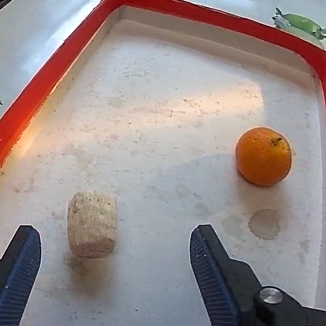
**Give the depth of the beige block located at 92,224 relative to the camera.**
approx. 14.6 centimeters

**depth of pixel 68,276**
approx. 15.3 centimeters

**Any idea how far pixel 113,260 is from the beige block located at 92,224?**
approx. 2.8 centimeters

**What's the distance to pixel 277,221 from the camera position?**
approx. 18.8 centimeters

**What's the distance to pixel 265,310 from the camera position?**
approx. 7.7 centimeters

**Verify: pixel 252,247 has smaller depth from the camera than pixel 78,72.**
yes

